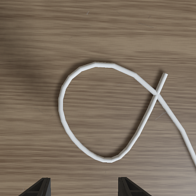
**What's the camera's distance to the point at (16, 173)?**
19.8 centimeters

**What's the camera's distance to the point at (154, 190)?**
21.2 centimeters

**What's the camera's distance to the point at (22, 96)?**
18.9 centimeters

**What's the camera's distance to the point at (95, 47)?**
18.9 centimeters

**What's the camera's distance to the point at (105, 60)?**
19.1 centimeters

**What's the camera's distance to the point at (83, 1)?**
18.3 centimeters

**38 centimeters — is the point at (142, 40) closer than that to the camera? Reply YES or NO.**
YES

